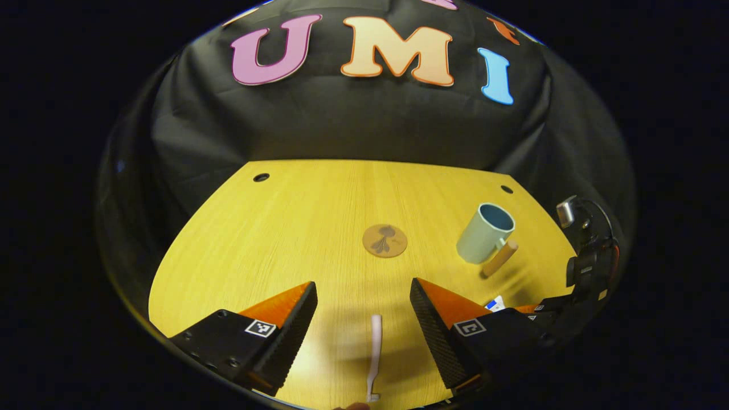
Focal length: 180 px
**Question:** How far would I have to move to get from the round coaster at column 383, row 240 to the wooden handle at column 494, row 263 in a straight line?
a. 7.4 in
b. 15.3 in
c. 3.6 in
**Answer:** a

**Question:** the round coaster at column 383, row 240, width
a. 2.9 in
b. 6.8 in
c. 4.4 in
**Answer:** a

